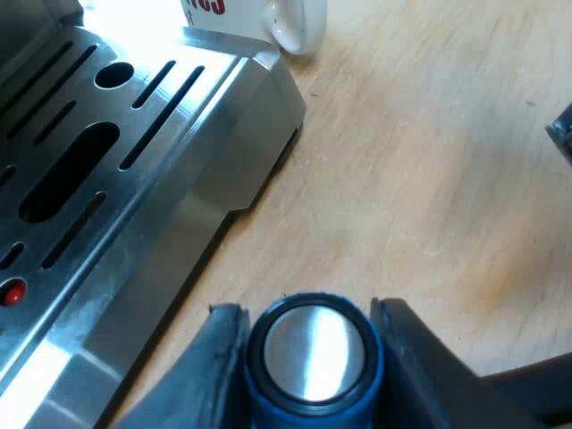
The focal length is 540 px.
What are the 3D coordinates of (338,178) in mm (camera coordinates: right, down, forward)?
(21, -23, 249)

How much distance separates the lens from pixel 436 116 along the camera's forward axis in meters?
0.263

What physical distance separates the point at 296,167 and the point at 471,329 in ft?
0.349

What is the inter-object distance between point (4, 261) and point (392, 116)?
18.0cm

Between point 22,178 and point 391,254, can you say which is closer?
point 22,178

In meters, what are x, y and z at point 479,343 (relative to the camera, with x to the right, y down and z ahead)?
(0.068, 0.042, 0.199)

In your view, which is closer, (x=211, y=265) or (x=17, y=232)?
(x=17, y=232)

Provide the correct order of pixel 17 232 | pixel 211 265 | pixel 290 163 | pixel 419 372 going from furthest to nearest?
pixel 290 163
pixel 211 265
pixel 17 232
pixel 419 372

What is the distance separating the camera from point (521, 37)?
286 mm

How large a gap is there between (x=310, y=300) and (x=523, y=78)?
21.7cm

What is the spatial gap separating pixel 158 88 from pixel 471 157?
0.139 meters

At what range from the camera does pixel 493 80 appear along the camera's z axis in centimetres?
27.2

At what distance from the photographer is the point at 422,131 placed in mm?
258

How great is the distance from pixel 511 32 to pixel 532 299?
15.7 cm

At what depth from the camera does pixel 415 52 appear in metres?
0.289

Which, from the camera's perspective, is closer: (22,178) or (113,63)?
(22,178)

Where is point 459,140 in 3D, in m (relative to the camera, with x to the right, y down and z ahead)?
(0.077, -0.041, 0.253)

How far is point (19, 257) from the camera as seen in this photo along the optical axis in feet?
0.589

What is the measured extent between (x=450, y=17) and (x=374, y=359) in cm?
25.7

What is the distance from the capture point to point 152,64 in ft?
0.732

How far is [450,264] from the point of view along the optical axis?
0.218 metres

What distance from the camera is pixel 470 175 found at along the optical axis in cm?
24.1

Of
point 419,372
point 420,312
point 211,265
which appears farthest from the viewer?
point 211,265
